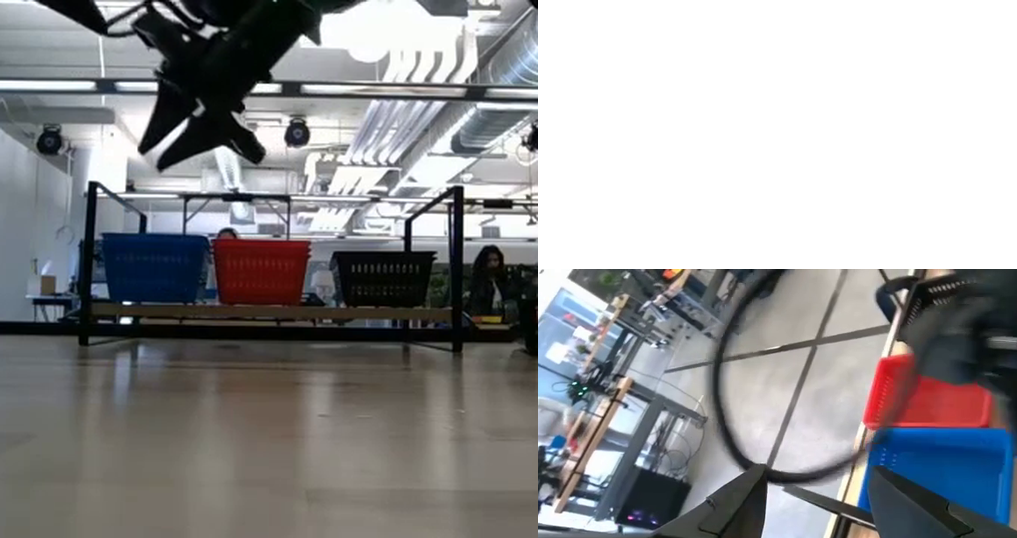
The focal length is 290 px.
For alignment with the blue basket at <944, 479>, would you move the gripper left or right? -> right
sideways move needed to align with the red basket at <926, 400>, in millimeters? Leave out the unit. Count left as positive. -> -189
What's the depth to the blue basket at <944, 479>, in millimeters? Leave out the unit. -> 368
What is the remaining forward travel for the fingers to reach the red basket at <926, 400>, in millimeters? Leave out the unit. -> 330
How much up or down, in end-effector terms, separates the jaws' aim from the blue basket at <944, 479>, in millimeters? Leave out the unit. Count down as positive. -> +132
